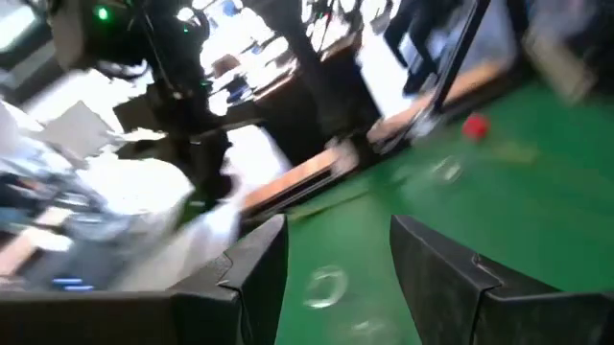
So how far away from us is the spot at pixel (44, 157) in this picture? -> I'd say 3.463 m.
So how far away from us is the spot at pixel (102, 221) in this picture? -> I'd say 3.767 m.
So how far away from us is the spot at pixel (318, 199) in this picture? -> I'd say 0.713 m.
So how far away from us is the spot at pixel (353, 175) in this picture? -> I'd say 0.710 m.
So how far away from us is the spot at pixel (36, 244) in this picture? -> I'd say 2.797 m.
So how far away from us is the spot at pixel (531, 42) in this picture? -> I'd say 0.566 m.
